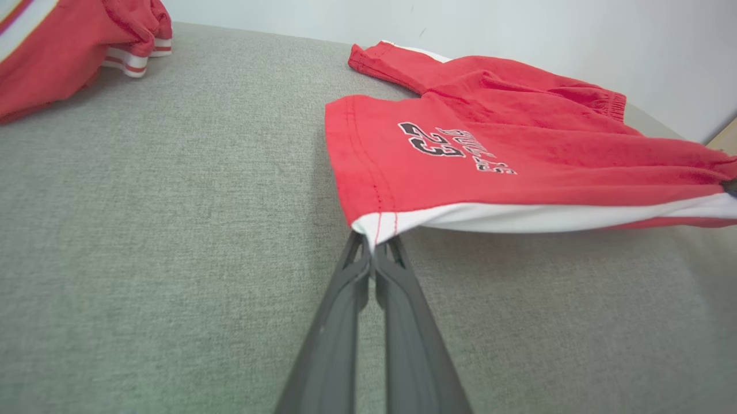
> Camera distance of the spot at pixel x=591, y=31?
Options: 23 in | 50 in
23 in
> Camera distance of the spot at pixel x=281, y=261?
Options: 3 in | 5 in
5 in
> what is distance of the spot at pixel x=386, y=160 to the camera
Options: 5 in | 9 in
5 in
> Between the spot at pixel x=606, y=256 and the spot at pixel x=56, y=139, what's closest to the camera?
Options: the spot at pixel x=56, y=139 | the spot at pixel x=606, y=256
the spot at pixel x=56, y=139
